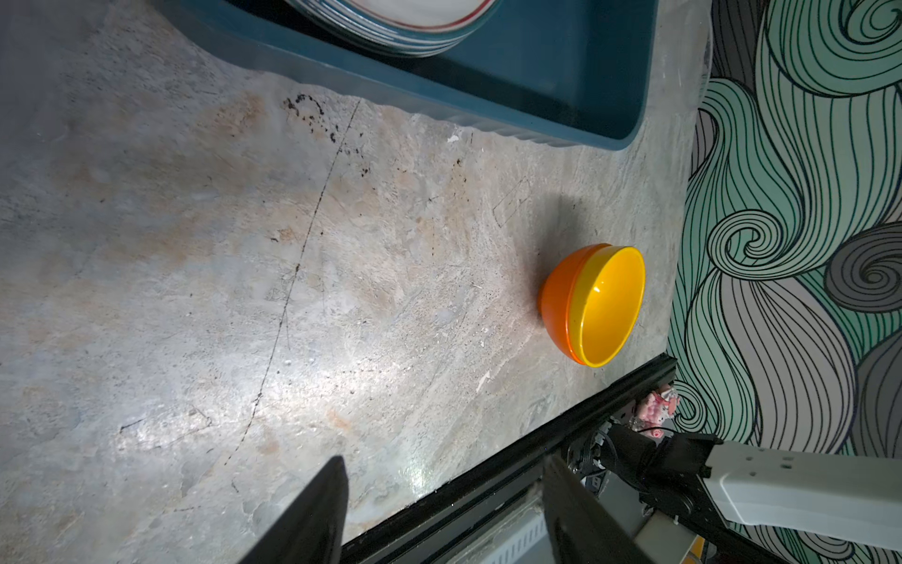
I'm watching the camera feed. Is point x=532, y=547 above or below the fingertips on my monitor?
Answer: below
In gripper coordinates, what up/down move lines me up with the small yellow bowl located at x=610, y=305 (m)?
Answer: down by 0.079m
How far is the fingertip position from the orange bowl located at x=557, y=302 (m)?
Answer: 0.226m
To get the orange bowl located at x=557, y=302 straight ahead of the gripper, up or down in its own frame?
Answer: down
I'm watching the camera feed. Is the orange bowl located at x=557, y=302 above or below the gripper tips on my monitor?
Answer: above
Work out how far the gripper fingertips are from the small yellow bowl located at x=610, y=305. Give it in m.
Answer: 0.307m
